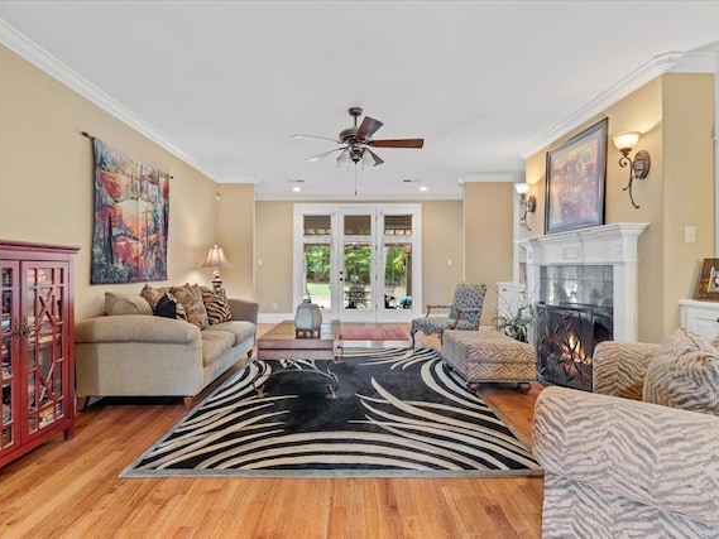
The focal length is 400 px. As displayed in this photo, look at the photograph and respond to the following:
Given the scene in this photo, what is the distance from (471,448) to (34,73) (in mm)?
3813

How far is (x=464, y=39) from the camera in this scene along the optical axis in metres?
2.57

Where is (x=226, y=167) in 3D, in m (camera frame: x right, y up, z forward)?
(-1.95, 1.50, 5.85)

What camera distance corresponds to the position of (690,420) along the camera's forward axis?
1.06m

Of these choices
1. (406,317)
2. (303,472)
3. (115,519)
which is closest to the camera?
(115,519)

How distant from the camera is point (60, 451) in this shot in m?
2.39

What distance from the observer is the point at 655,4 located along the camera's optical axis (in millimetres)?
2252

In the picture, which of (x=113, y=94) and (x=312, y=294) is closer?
(x=113, y=94)

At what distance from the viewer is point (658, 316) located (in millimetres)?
2986

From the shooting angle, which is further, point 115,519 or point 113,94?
point 113,94

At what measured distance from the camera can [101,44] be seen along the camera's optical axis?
261cm

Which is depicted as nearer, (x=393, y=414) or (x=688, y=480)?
(x=688, y=480)

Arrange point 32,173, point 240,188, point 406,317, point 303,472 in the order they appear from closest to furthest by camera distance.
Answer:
point 303,472 < point 32,173 < point 240,188 < point 406,317

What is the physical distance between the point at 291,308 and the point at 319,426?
16.7ft

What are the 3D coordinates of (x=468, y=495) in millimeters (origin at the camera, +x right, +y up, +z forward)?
(531, -1107, 1964)

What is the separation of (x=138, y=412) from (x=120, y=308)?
0.87 metres

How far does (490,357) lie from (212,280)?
4.22 m

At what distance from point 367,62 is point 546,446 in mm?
2624

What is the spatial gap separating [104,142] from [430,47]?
9.44ft

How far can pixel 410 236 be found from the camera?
25.5 feet

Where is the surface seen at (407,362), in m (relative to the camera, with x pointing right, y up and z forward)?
(0.54, -1.05, 4.52)

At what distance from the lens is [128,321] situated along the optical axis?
3.00m

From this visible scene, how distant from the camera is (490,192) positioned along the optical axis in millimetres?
6399
